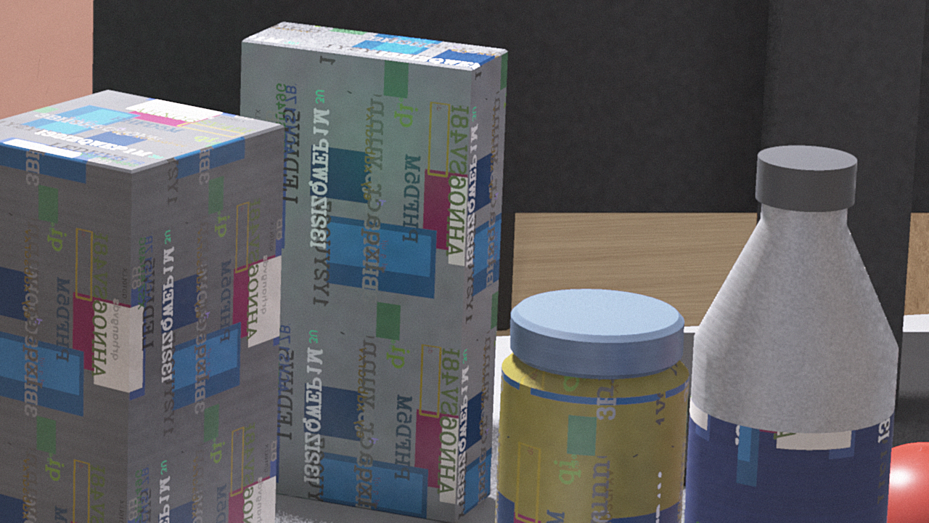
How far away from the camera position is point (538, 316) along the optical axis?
1.325m

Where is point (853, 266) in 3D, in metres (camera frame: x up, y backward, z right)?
(-0.002, -1.212, 0.118)

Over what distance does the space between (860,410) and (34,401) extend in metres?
0.248

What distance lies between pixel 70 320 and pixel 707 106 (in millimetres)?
433

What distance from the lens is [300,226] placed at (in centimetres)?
145.1

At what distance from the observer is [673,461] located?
52.33 inches

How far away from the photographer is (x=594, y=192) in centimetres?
155.4

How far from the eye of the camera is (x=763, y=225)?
121.5cm

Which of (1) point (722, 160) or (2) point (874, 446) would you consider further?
(1) point (722, 160)

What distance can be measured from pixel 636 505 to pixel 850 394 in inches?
5.41

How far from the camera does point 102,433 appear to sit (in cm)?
118.3

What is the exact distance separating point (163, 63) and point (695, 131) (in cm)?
20.8

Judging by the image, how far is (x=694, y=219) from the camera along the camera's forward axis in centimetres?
493.7

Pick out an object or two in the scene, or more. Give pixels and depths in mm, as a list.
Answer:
- jar (592,410): 1309 mm
- bottle (794,363): 1199 mm

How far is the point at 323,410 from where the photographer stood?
1.465m

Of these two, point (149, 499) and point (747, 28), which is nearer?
point (149, 499)

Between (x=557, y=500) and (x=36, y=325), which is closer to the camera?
(x=36, y=325)

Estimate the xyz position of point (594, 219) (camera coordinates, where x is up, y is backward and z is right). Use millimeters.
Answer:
(52, -4923, 159)
